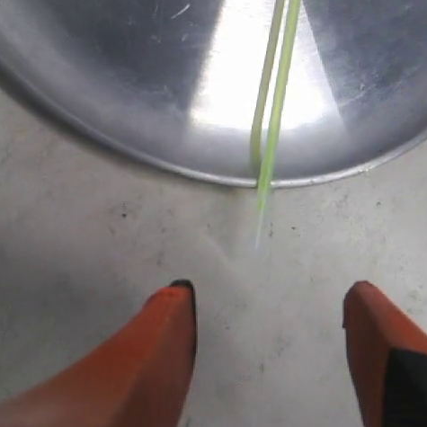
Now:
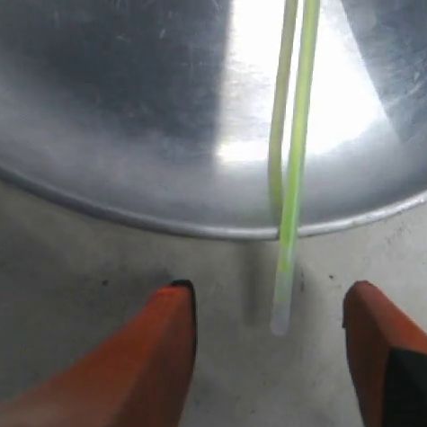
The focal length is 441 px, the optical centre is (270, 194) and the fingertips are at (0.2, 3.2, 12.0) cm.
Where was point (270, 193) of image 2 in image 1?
[250, 154]
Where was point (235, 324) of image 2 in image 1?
[218, 255]
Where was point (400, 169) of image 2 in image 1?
[346, 147]
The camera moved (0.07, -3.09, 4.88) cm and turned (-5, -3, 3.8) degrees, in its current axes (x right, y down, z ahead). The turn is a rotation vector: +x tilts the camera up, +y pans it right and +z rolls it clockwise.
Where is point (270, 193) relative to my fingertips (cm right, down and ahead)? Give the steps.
Same point in image 1: (250, 154)
Lens distortion: small
Corrected for the turn = (250, 154) rotated by (5, 3, -3.8) degrees = (269, 116)
Parallax in y = 116 - 193 = -77 px
Pixels from centre = 116 - 194 = -78 px
Depth = (focal length * move down - pixels from centre * move ahead) / parallax = (441 * (-3.09) - (-78) * 4.88) / (-77) = (-1362.69 - (-380.64)) / (-77) = -982.05 / (-77) = 12.8 cm
Right of the camera = (x - centre x) * depth / focal length = (270 - 270) * 12.8 / 441 = 0.0 cm
Down from the camera = (y - centre y) * depth / focal length = (193 - 194) * 12.8 / 441 = 0.0 cm
Offset = (right, down, depth) - fingertips = (0.0, 0.0, 12.8) - (0.2, 3.2, 12.0) = (-0.2, -3.2, 0.8) cm
Would closing now pinch that exact spot? no
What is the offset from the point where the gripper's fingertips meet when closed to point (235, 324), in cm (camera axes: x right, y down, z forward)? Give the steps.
Same point in image 1: (218, 255)
Lens distortion: small
Corrected for the turn = (218, 255) rotated by (5, 3, -3.8) degrees = (244, 218)
Parallax in y = 218 - 324 = -106 px
Pixels from centre = 218 - 194 = 24 px
Depth = (focal length * move down - pixels from centre * move ahead) / parallax = (441 * (-3.09) - 24 * 4.88) / (-106) = (-1362.69 - 117.12) / (-106) = -1479.81 / (-106) = 14.0 cm
Right of the camera = (x - centre x) * depth / focal length = (235 - 270) * 14.0 / 441 = -1.1 cm
Down from the camera = (y - centre y) * depth / focal length = (324 - 194) * 14.0 / 441 = 4.1 cm
Offset = (right, down, depth) - fingertips = (-1.1, 4.1, 14.0) - (0.2, 3.2, 12.0) = (-1.3, 0.9, 2.0) cm
Would closing now pinch that exact spot? no
